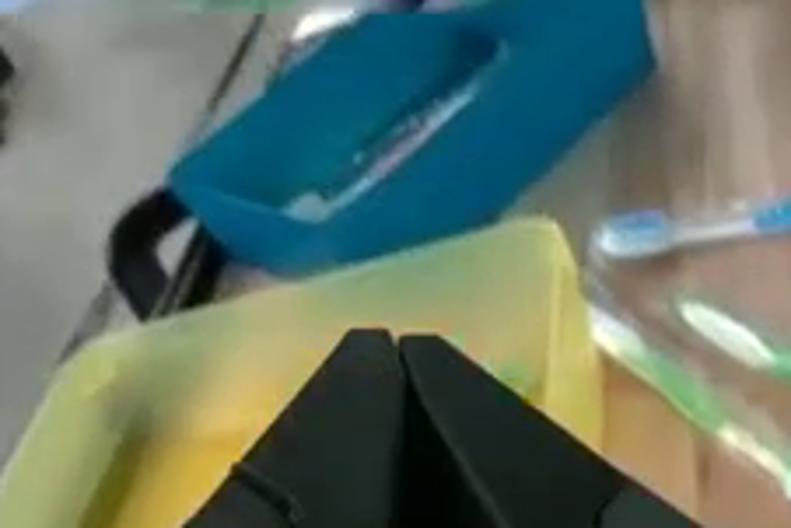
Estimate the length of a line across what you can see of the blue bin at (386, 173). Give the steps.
True size ≈ 29.0 cm
Edges: (185, 202), (649, 44)
Size in the image = √((649 − 185)² + (202 − 44)²) = 490 px
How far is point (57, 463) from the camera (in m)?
0.537
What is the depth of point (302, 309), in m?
0.526
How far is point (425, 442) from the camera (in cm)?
8.7
